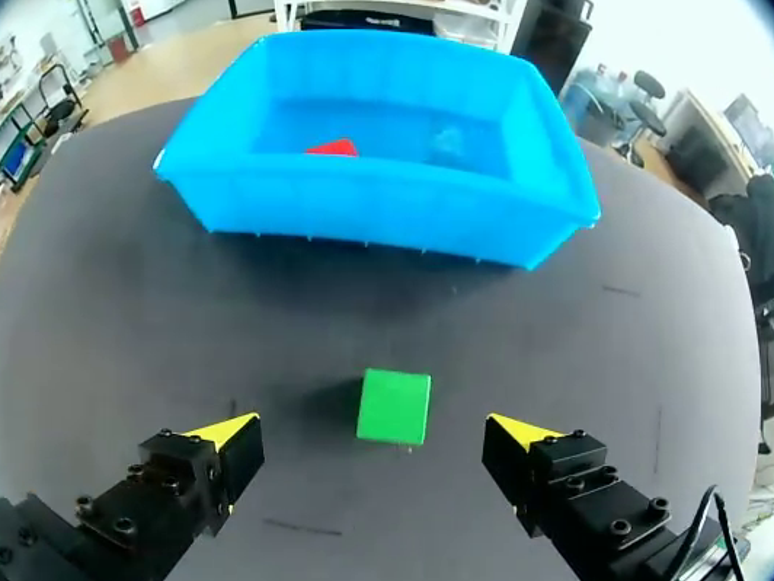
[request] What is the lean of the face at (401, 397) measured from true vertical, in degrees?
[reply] 89°
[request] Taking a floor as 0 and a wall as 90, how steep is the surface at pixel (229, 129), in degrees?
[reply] 88°
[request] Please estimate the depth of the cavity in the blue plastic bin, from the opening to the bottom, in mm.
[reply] 69 mm
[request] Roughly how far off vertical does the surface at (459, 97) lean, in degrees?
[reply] 4°
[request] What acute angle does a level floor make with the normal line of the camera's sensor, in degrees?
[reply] 67°
